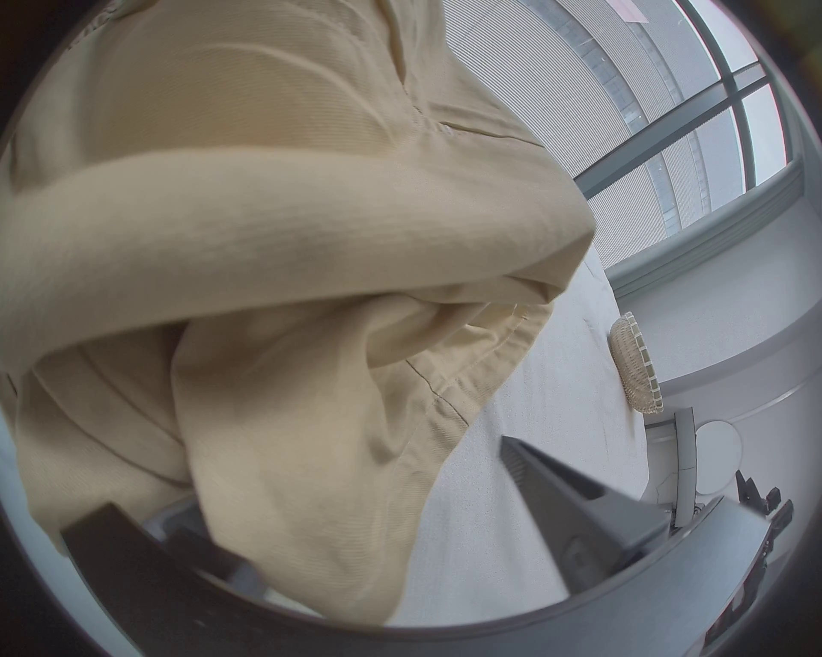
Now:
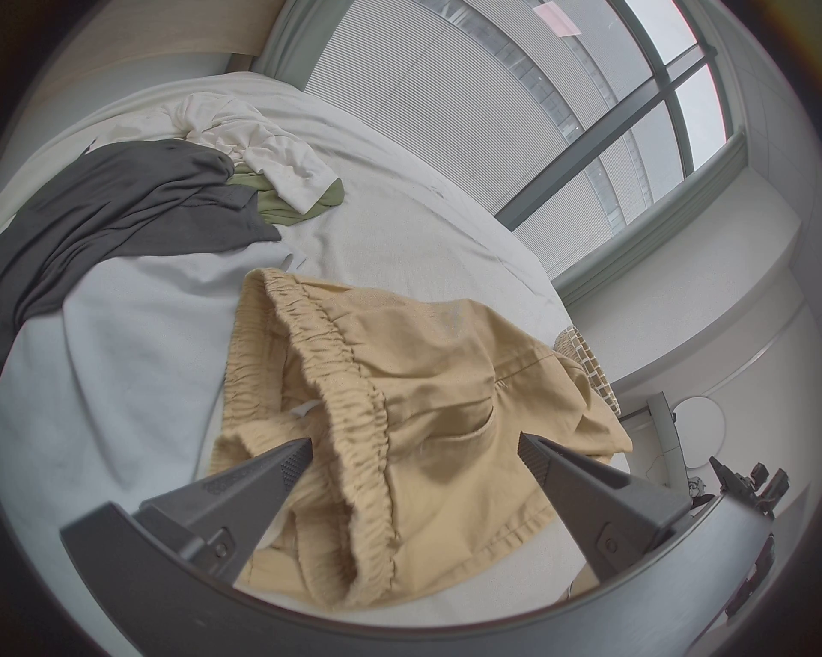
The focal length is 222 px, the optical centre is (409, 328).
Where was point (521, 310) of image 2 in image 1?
[584, 290]
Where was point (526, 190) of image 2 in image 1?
[587, 173]
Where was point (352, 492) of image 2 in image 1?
moved
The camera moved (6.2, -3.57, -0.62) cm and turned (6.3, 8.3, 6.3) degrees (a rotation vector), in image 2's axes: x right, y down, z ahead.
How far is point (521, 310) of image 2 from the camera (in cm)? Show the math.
In image 1: (584, 290)
Lens distortion: too large to triangulate
Estimated depth ≈ 51.2 cm
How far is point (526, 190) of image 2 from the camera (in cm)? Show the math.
In image 1: (587, 173)
Lens distortion: too large to triangulate
Estimated depth ≈ 114.2 cm
